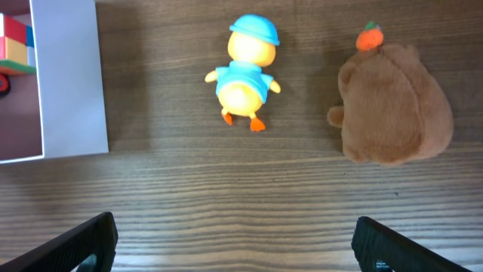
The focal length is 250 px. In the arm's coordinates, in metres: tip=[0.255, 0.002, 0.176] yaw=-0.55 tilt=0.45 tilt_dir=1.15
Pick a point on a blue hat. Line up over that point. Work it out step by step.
Blue hat: at (252, 25)
Going straight down, the gripper lands at: (250, 168)
Error right in the picture ≈ 0.002 m
Error up in the picture ≈ 0.146 m
Picture right, in the arm's axes = (cos(yaw), sin(yaw)) = (cos(-0.55), sin(-0.55)) = (0.853, -0.523)
Picture up, in the arm's axes = (-sin(yaw), cos(yaw)) = (0.523, 0.853)
Move = error right × picture right + error up × picture up = 0.002 × (0.853, -0.523) + 0.146 × (0.523, 0.853) = (0.078, 0.123) m
Goal = tip + move = (0.255, 0.002) + (0.078, 0.123) = (0.333, 0.125) m
Distance to move = √(0.078² + 0.123²) = 0.146 m
Lined up already (within 0.02 m)? 0.146 ≥ 0.02, so no
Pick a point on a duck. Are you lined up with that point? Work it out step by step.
Duck: at (244, 85)
Going straight down, the gripper lands at: (250, 168)
Error right in the picture ≈ -0.005 m
Error up in the picture ≈ 0.085 m
Picture right, in the arm's axes = (cos(yaw), sin(yaw)) = (cos(-0.55), sin(-0.55)) = (0.853, -0.523)
Picture up, in the arm's axes = (-sin(yaw), cos(yaw)) = (0.523, 0.853)
Move = error right × picture right + error up × picture up = -0.005 × (0.853, -0.523) + 0.085 × (0.523, 0.853) = (0.040, 0.075) m
Goal = tip + move = (0.255, 0.002) + (0.040, 0.075) = (0.295, 0.077) m
Distance to move = √(0.040² + 0.075²) = 0.085 m
Lined up (within 0.02 m)? 0.085 ≥ 0.02, so no
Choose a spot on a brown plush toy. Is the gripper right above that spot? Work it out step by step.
Brown plush toy: at (393, 118)
Going straight down, the gripper lands at: (250, 168)
Error right in the picture ≈ 0.115 m
Error up in the picture ≈ 0.051 m
Picture right, in the arm's axes = (cos(yaw), sin(yaw)) = (cos(-0.55), sin(-0.55)) = (0.853, -0.523)
Picture up, in the arm's axes = (-sin(yaw), cos(yaw)) = (0.523, 0.853)
Move = error right × picture right + error up × picture up = 0.115 × (0.853, -0.523) + 0.051 × (0.523, 0.853) = (0.125, -0.017) m
Goal = tip + move = (0.255, 0.002) + (0.125, -0.017) = (0.380, -0.015) m
Distance to move = √(0.125² + (-0.017)²) = 0.126 m
Lined up (within 0.02 m)? 0.126 ≥ 0.02, so no
